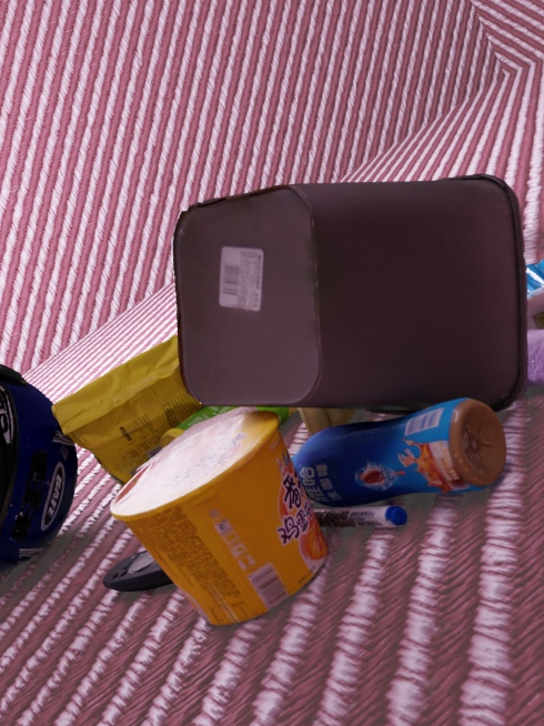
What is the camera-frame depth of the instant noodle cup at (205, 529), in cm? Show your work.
Edges: (171, 442), (302, 588)
Real span across the view ≈ 14.4 cm
Apparent span = √((302 - 171)² + (588 - 442)²) = 196 px
Focal length ≈ 1020 px
Distance from the camera = focal length · real span / apparent span = 1020 · 14.4 / 196 = 74.9 cm
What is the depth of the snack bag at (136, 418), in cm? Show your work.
Edges: (53, 413), (178, 340)
Real span across the view ≈ 15.9 cm
Apparent span = √((178 - 53)² + (413 - 340)²) = 145 px
Distance from the camera = focal length · real span / apparent span = 1020 · 15.9 / 145 = 111.8 cm
